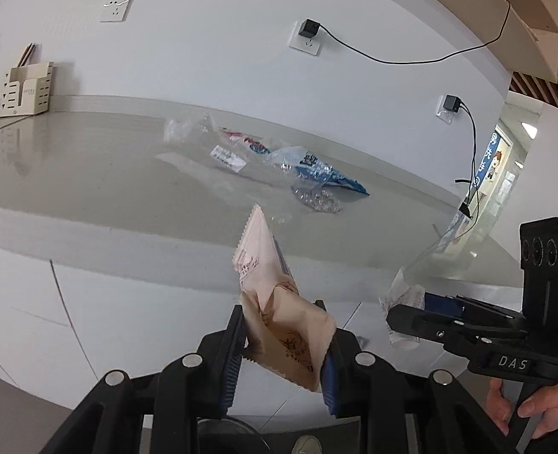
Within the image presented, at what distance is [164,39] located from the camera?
1.769 ft

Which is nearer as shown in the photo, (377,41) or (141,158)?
(141,158)

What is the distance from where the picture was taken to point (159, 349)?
1.022 ft

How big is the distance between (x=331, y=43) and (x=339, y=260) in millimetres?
700

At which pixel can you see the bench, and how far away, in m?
[67,182], 0.224 m

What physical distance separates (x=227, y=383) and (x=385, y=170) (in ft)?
3.024

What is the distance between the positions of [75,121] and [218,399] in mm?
711

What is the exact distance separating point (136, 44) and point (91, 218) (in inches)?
26.12

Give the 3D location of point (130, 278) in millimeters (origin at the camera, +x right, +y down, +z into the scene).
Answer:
(-158, 52, 239)

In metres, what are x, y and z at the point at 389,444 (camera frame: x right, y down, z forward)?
(0.027, 0.052, 0.042)

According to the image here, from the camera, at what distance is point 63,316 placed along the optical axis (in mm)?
250

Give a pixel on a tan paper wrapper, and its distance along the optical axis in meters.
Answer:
(279,322), 0.101 meters

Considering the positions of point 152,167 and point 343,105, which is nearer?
point 152,167

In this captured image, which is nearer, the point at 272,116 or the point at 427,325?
the point at 427,325

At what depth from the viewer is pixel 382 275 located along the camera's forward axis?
0.884 ft

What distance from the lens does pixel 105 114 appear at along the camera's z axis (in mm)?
574

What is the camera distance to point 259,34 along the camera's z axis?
587 millimetres

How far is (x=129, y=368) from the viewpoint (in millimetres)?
330

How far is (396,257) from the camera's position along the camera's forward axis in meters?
0.305
